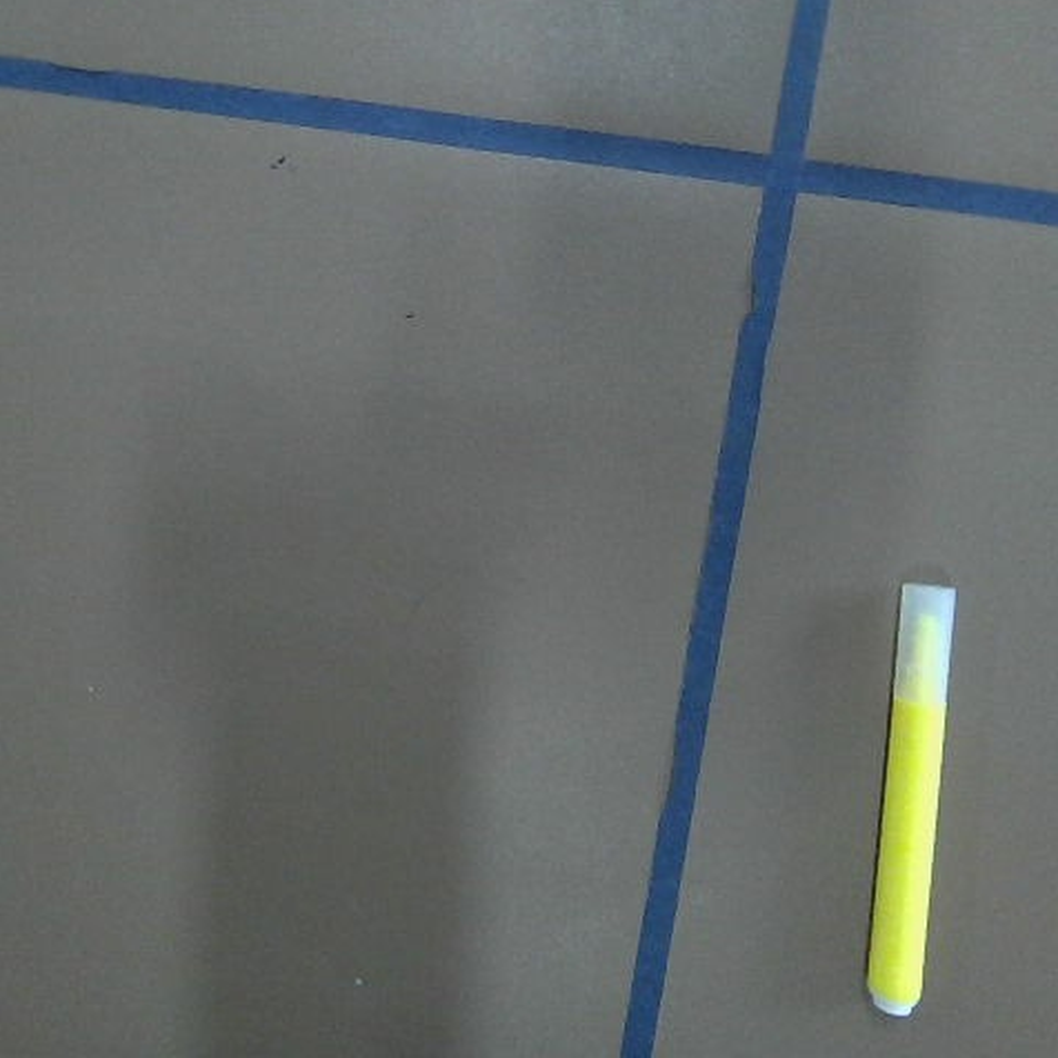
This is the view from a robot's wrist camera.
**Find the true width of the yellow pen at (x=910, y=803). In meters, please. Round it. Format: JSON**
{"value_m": 0.02}

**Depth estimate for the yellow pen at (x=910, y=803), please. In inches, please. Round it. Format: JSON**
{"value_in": 13}

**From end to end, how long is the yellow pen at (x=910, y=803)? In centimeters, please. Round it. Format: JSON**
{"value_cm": 14}

